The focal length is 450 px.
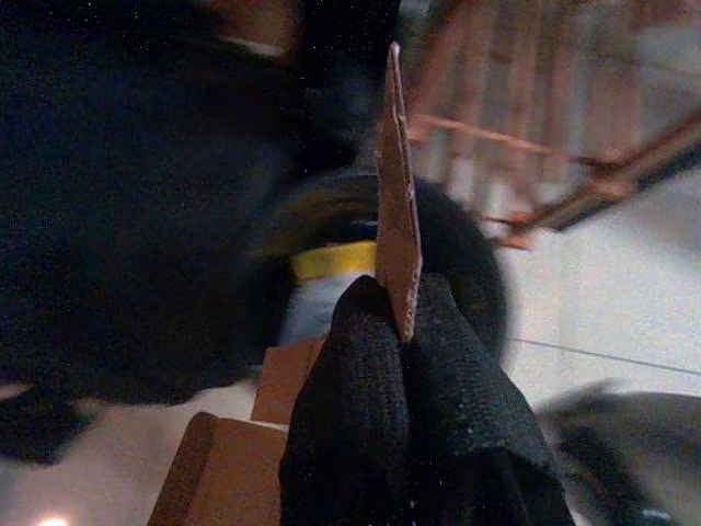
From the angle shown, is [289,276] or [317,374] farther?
[289,276]

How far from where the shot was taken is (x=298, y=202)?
405 millimetres

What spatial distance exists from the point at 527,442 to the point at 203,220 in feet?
1.184

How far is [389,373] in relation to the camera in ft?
0.207

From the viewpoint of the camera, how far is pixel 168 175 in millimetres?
383

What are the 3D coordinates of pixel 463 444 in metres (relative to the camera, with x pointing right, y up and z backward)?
(0.014, -0.023, -0.056)

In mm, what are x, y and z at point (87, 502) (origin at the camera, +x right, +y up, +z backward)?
(-318, -286, -528)

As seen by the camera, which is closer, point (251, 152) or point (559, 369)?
point (251, 152)

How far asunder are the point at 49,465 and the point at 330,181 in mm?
482

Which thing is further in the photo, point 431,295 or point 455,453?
point 431,295

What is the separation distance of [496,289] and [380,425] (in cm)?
39.3

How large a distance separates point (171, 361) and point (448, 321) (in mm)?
344

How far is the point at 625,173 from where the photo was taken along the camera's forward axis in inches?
16.13

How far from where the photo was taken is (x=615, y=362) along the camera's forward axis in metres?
0.670

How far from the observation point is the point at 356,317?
0.072 meters

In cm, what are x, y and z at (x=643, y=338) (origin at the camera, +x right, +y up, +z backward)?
(44.3, -11.7, -68.2)

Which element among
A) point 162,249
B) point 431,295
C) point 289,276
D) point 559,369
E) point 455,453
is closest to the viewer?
point 455,453

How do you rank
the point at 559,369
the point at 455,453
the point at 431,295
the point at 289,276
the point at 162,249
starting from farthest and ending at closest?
the point at 559,369 > the point at 289,276 > the point at 162,249 > the point at 431,295 > the point at 455,453

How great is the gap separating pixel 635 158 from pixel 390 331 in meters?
0.420

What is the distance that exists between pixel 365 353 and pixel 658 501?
294 mm

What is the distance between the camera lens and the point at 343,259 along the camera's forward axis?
0.484 m

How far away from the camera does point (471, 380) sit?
6.2cm

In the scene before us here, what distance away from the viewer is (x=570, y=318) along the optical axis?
26.51 inches
